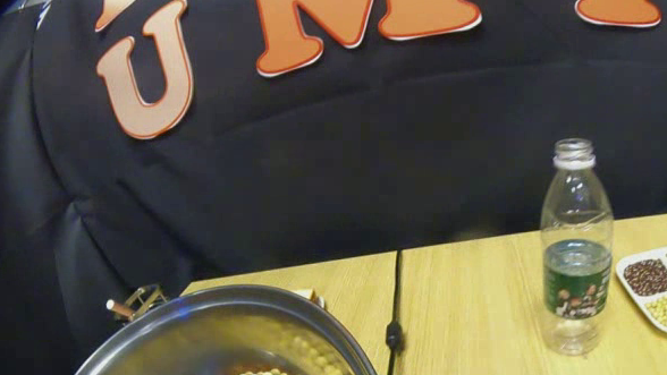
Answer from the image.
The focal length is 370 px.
How far away does the spot at pixel (371, 299) sit from the point where this was shot?
(A) 115.6 cm
(B) 45.1 cm
(C) 72.2 cm
Answer: (B)
Of the spot at pixel (589, 195) and the spot at pixel (489, 236), which lies nearer to the camera?
(A) the spot at pixel (489, 236)
(B) the spot at pixel (589, 195)
Answer: (B)
Find which of the spot at pixel (294, 24) and the spot at pixel (592, 162) lies farther from the camera.
(A) the spot at pixel (592, 162)
(B) the spot at pixel (294, 24)
Answer: (B)
Range to the spot at pixel (636, 207)?
(A) 46.8 cm
(B) 25.4 cm
Answer: (A)
i need the depth for the spot at pixel (371, 180)
(A) 17.5 cm
(B) 59.0 cm
(C) 108.2 cm
(D) 32.1 cm
Answer: (B)
